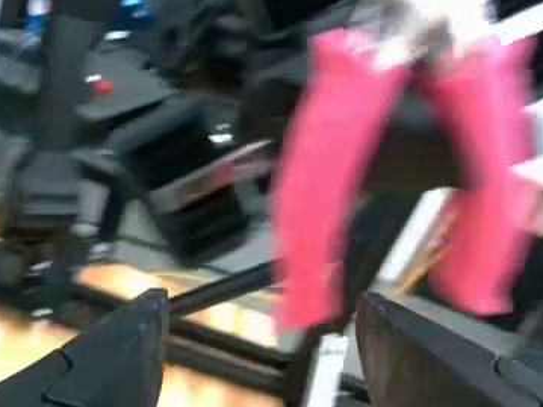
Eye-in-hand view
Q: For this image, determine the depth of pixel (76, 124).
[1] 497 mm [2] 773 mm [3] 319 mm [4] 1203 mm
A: 1
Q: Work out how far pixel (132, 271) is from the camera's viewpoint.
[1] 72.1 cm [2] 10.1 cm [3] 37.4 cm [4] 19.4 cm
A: 1
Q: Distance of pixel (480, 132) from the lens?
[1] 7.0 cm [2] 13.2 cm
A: 2
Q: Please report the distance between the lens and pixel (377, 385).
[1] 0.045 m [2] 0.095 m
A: 2
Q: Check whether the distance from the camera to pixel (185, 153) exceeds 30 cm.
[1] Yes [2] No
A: 2
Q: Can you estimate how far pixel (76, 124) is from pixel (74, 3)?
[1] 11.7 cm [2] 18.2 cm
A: 1
